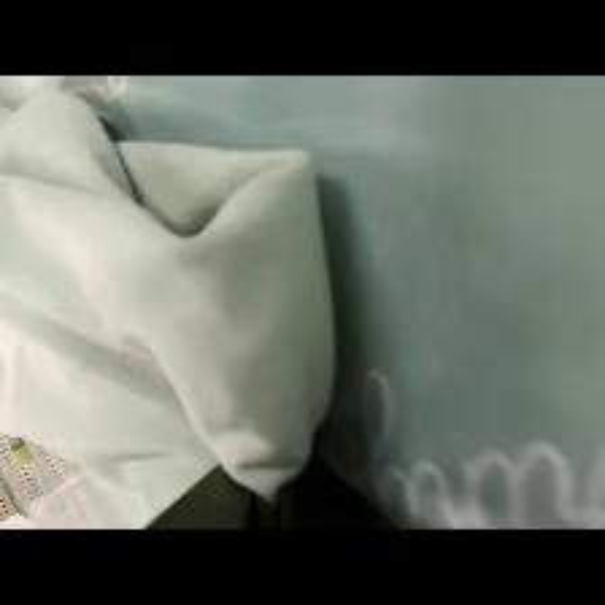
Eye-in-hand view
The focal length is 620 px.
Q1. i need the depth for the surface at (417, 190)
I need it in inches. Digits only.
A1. 3.9

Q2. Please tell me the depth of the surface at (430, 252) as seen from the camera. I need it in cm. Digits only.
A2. 10.2

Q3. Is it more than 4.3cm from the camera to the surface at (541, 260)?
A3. yep

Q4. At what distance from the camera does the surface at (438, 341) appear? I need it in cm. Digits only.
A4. 10.9

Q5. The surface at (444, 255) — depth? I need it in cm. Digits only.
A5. 10.0

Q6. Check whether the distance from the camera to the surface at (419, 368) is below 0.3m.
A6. yep

